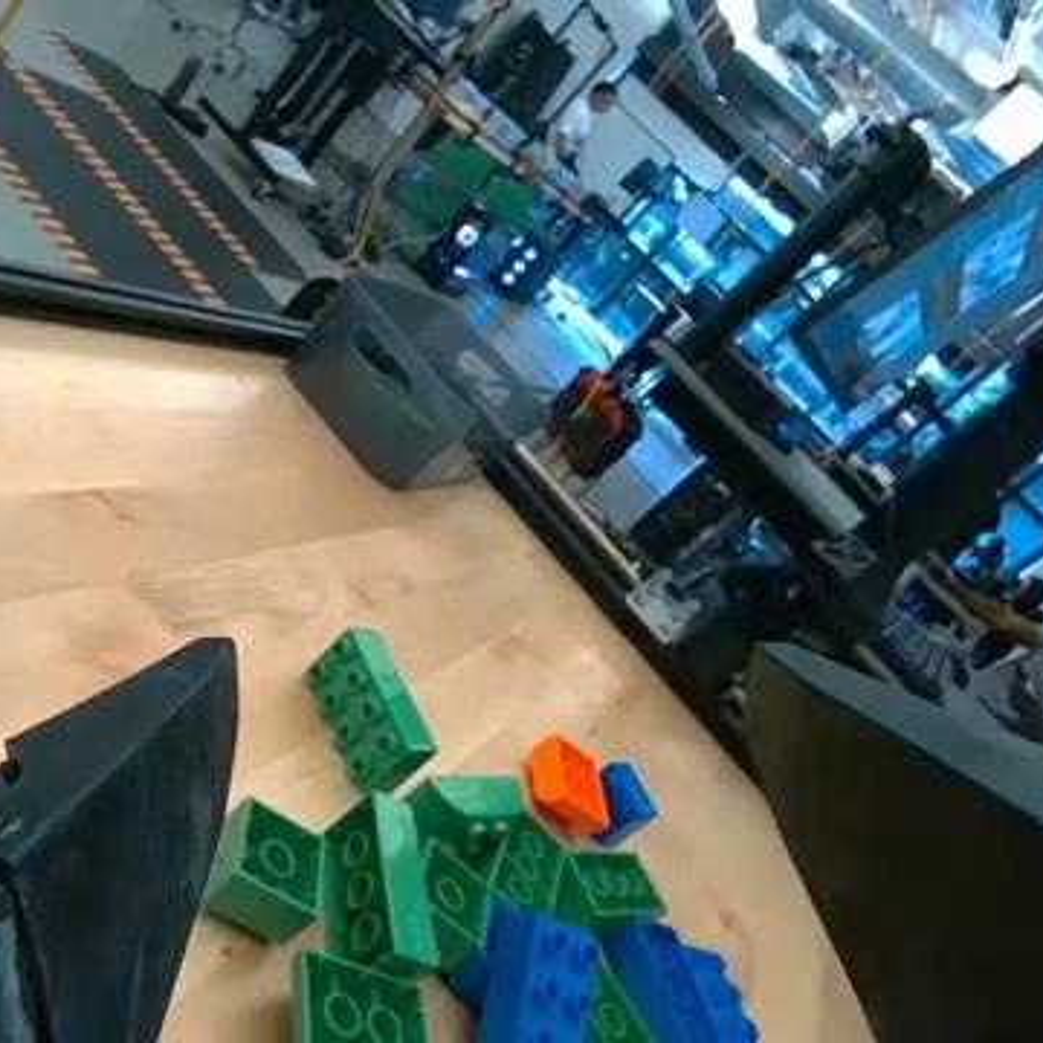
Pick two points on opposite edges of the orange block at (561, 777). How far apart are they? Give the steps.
Actual span ≈ 5.2 cm
Opposite edges: (533, 749), (607, 823)
Span in the image = √((607 − 533)² + (823 − 749)²) = 105 px
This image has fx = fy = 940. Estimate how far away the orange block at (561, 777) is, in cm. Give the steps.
Distance = focal length × actual span / span in the image = 940 × 5.2 / 105 = 46.6 cm
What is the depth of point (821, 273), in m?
1.304
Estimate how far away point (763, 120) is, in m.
4.446
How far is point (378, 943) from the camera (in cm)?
30.4
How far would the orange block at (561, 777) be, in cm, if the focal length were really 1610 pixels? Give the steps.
Distance = focal length × actual span / span in the image = 1610 × 5.2 / 105 = 79.7 cm
